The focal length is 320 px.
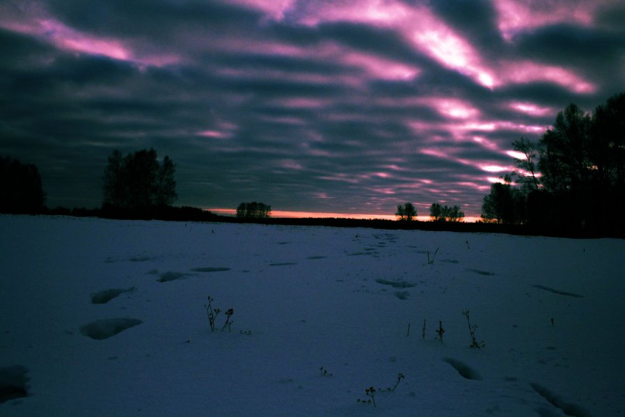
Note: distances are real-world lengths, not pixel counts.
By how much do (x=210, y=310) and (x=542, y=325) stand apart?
401 centimetres

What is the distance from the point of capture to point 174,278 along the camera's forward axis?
5.62 m

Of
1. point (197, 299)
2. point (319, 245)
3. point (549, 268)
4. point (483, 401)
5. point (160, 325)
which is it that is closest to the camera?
point (483, 401)

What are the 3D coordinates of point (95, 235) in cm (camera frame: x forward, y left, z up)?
(1009, 691, -84)

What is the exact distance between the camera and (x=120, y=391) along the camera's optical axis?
90.1 inches

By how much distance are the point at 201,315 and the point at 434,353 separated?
2673 millimetres

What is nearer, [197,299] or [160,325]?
[160,325]

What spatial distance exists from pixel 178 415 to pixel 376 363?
163 centimetres

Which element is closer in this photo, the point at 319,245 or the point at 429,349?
the point at 429,349

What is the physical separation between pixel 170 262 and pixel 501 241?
10.4 metres

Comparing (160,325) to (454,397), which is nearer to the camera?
(454,397)

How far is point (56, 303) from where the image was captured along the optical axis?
13.5ft

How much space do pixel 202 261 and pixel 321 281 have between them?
300 centimetres

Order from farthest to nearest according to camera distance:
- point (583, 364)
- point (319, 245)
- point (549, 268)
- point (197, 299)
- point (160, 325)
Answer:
point (319, 245)
point (549, 268)
point (197, 299)
point (160, 325)
point (583, 364)

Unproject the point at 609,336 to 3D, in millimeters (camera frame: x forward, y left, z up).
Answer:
(3502, -3274, -1410)

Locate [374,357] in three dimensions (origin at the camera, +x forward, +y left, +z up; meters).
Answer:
(2.92, -0.57, -1.38)

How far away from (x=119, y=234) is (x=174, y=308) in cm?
787

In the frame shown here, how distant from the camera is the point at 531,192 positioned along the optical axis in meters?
26.1

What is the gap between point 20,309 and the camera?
387 cm

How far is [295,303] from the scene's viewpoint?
172 inches

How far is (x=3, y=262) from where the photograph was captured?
6.28 metres

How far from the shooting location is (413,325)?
3.72 meters

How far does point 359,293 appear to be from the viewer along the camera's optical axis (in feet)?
15.9
